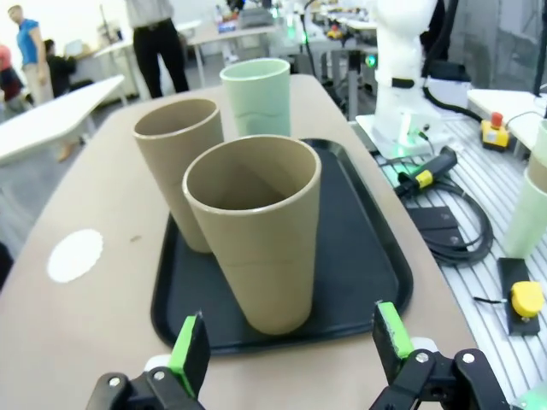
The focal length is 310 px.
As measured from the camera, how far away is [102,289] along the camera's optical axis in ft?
1.08

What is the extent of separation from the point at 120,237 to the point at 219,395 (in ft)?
0.86

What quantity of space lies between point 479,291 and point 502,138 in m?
0.52

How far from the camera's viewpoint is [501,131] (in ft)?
2.22

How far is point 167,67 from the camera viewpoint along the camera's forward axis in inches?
85.05

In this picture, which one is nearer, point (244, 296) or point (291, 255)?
point (291, 255)

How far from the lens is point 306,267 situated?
214 mm

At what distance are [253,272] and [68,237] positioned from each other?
370 millimetres

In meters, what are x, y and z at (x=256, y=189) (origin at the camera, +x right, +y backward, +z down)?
(-0.012, -0.244, -0.017)

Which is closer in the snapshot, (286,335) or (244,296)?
(244,296)

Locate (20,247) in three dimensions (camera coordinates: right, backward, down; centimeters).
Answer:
(-157.4, -148.7, 23.0)

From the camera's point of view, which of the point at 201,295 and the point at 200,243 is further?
the point at 200,243

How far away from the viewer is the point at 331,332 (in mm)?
263

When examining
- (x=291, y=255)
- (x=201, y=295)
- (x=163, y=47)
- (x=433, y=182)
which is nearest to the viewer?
(x=291, y=255)

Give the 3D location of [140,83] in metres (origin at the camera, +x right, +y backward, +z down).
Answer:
(-1.664, -3.470, -1.605)

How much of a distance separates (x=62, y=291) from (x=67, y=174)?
34.2 cm

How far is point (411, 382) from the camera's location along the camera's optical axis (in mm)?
77

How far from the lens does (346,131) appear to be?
21.17 inches

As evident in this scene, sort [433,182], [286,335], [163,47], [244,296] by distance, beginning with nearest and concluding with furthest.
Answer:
[244,296] → [286,335] → [433,182] → [163,47]

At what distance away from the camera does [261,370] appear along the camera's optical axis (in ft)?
0.81

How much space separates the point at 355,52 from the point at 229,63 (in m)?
0.88

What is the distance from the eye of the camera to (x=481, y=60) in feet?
8.95

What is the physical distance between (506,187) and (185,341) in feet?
2.49
